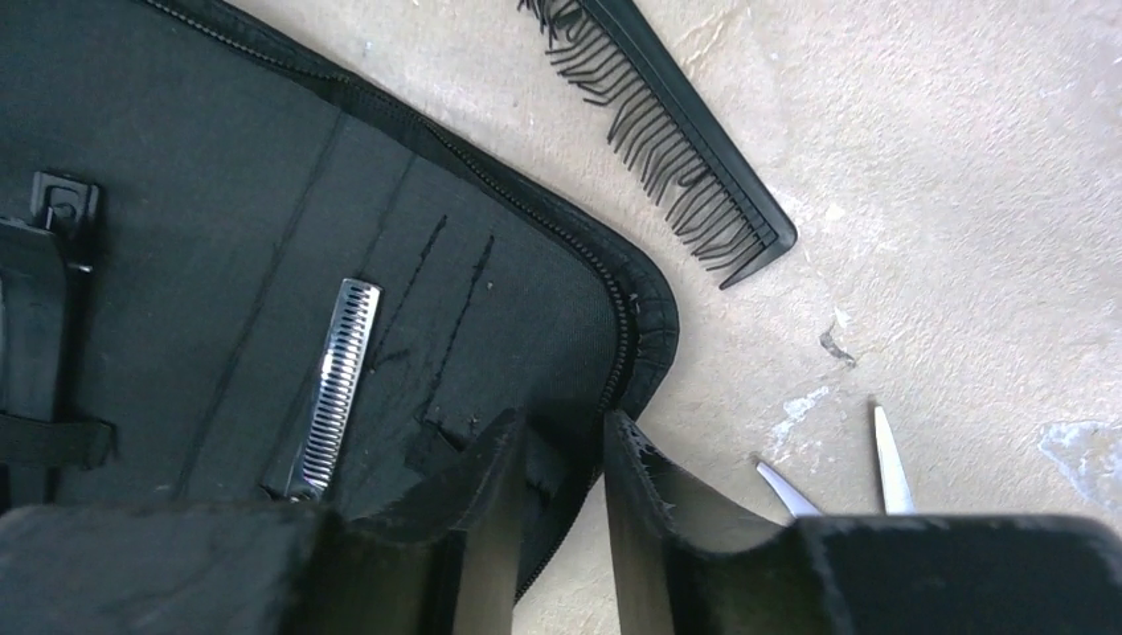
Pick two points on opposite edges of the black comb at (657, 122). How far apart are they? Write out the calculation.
Actual size ~ 2.4 cm
Endpoints: (615, 153), (696, 94)
Size in the image = sqrt((696 - 615)**2 + (153 - 94)**2) = 100 px
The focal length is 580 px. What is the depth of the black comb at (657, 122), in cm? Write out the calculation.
Depth = focal length * actual size / size in the image = 580 * 2.4 / 100 = 13.9 cm
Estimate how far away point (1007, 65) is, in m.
0.135
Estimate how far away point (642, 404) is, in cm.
15.8
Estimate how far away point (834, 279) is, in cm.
15.1
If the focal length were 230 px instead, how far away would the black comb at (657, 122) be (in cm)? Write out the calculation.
Depth = focal length * actual size / size in the image = 230 * 2.4 / 100 = 5.5 cm
